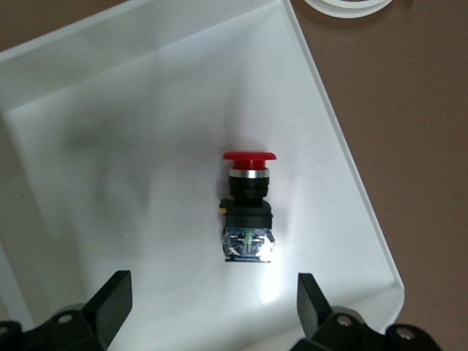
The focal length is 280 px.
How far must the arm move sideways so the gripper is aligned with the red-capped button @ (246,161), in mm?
right 18
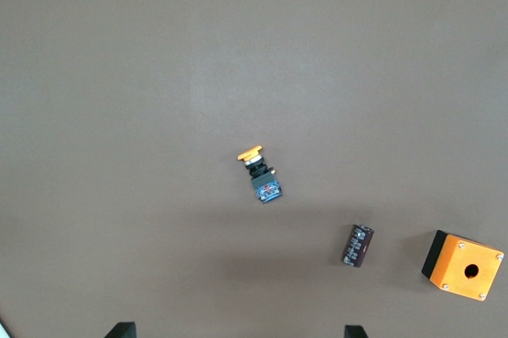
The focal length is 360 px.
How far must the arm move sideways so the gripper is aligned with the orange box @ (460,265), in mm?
right 291
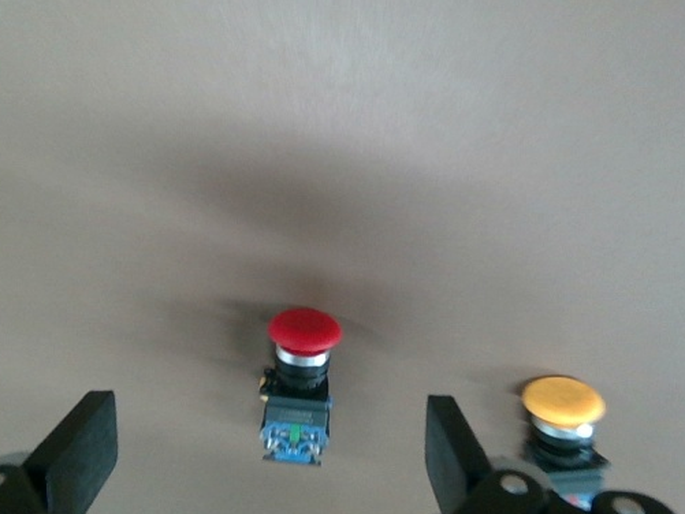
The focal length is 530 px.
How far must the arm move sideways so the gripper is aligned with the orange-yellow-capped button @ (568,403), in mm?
right 148
